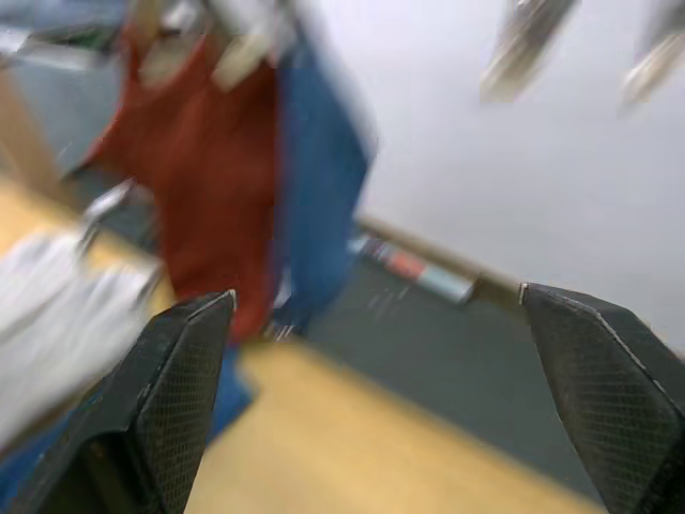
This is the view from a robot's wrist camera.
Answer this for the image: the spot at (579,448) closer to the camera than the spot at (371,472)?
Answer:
yes
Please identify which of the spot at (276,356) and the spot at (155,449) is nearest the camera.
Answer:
the spot at (155,449)
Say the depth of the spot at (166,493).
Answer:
6.5 cm
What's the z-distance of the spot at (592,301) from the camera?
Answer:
8.2 cm
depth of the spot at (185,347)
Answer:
7.3 cm
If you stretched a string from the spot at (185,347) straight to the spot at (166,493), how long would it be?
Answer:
2.3 cm
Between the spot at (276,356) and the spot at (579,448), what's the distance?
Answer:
22.6 cm
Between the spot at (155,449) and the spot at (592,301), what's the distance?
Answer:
8.3 cm
